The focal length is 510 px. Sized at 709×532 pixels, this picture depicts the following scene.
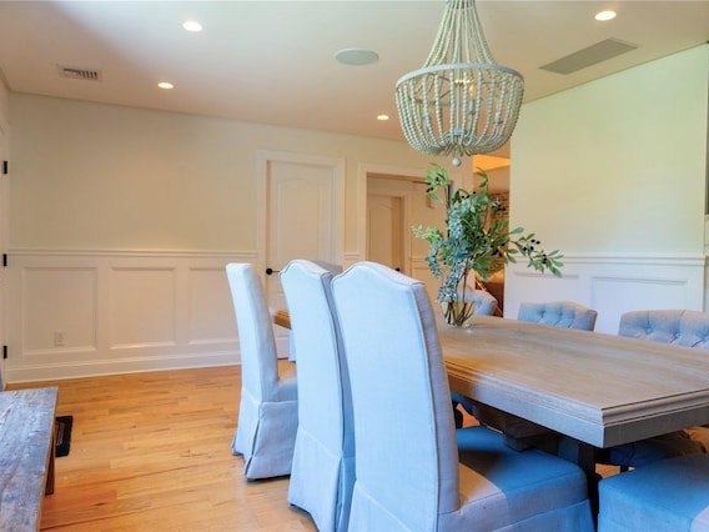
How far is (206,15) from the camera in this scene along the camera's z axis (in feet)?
8.84

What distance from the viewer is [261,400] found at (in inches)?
91.5

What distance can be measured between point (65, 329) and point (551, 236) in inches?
161

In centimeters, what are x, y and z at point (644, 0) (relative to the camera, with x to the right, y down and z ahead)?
(142, -130, 245)

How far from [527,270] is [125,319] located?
3.49 meters

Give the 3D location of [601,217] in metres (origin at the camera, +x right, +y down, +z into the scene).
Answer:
(1.79, -0.35, 3.63)

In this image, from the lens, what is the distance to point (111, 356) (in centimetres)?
445

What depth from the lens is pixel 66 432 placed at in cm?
297

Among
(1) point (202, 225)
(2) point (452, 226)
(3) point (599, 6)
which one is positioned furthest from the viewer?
(1) point (202, 225)

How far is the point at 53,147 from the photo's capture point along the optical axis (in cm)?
426

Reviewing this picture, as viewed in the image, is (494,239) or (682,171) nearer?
(494,239)

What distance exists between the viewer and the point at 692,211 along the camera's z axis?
306 centimetres

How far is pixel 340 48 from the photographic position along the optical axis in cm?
308

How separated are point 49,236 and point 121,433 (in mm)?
2120

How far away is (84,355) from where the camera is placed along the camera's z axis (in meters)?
4.37

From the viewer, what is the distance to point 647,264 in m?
3.28

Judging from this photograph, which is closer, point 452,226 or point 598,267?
point 452,226

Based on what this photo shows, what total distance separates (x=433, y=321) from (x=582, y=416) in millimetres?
374

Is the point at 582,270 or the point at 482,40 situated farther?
the point at 582,270

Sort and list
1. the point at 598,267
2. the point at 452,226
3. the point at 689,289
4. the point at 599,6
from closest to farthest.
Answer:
the point at 452,226 → the point at 599,6 → the point at 689,289 → the point at 598,267

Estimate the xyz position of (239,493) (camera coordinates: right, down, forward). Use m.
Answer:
(-0.51, 1.01, 2.25)

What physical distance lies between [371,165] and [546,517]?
4489mm

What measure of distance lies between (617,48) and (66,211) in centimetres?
429
